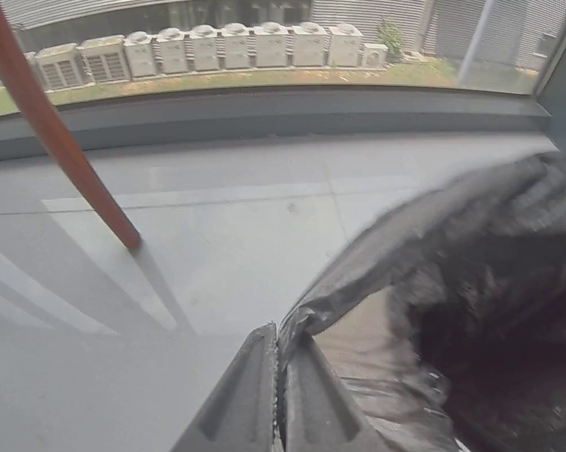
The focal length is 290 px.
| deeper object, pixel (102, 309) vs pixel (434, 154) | pixel (434, 154) |
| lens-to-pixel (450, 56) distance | 50.2 cm |
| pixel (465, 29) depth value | 45.1 cm |
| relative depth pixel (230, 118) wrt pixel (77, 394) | 19.6 cm |
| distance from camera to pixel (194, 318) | 34.8 cm |
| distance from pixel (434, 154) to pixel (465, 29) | 26.8 cm |
